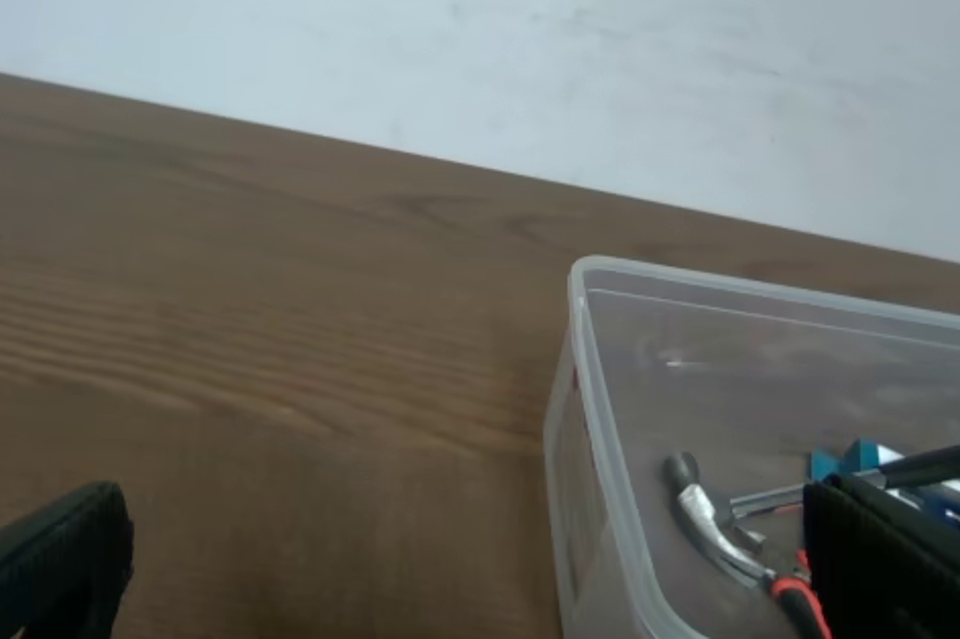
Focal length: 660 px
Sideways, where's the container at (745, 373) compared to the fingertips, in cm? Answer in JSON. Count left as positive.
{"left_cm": -13.3}
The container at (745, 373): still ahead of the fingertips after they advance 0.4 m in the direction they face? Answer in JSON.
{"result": false}
